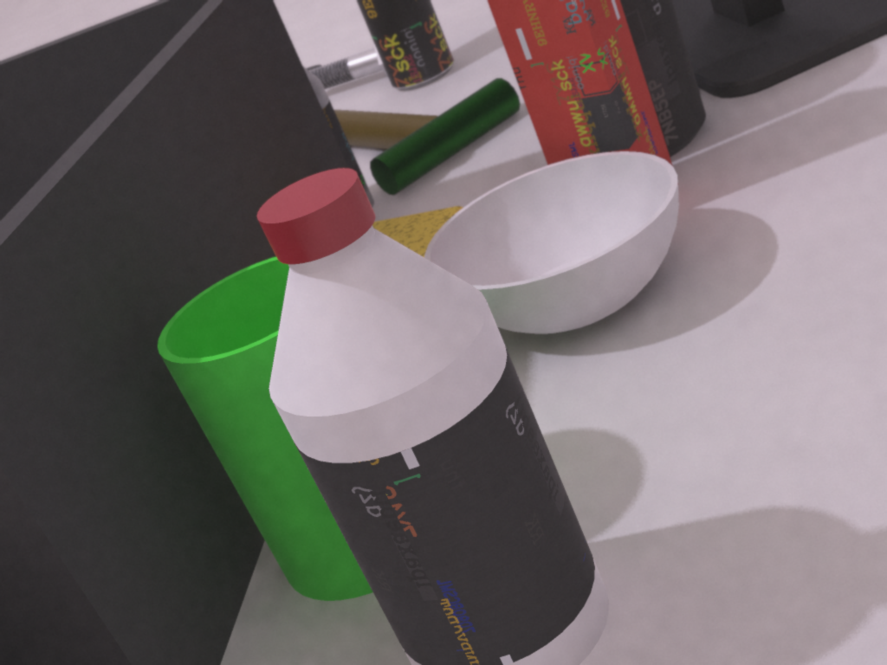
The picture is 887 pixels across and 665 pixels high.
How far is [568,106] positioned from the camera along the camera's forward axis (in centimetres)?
61.9

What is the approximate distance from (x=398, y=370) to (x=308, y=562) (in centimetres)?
14.6

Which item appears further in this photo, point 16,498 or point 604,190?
point 604,190

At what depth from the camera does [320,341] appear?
34.6 cm

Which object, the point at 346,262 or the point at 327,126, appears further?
the point at 327,126

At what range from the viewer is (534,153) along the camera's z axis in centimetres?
77.9

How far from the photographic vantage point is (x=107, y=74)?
72.4 centimetres

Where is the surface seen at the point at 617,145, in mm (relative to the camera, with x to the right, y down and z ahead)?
(85, -91, 619)

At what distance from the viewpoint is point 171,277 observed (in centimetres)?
50.5

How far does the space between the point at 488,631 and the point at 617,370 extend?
181 mm

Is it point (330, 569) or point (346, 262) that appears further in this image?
point (330, 569)

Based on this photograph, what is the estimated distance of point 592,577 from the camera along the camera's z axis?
1.318ft

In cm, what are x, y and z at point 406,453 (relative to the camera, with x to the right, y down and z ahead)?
(-1.0, 3.3, 34.8)

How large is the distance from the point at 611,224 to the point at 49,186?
0.918ft

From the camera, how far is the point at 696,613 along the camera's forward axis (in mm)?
395

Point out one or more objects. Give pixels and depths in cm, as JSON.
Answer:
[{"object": "bottle", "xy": [424, 442], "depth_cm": 34.8}]

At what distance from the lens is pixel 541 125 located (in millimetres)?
632

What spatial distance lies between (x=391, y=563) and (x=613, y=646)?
0.079m
